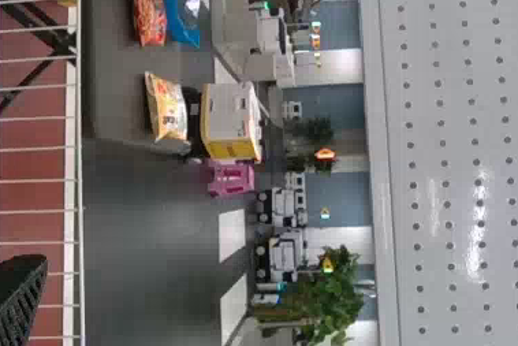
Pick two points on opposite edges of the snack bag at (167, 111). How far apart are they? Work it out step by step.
True span ≈ 16.4 cm
Edge pixels: (163, 80), (171, 137)
Span in pixels = √((171 − 163)² + (137 − 80)²) = 58 px
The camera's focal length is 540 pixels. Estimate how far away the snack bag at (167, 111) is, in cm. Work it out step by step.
Depth = focal length × true span ÷ span in pixels = 540 × 16.4 ÷ 58 = 152.7 cm
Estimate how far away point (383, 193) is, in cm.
42.1
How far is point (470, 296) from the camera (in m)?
0.40
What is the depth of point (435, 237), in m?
0.41
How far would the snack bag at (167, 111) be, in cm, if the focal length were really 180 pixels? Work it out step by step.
Depth = focal length × true span ÷ span in pixels = 180 × 16.4 ÷ 58 = 50.9 cm
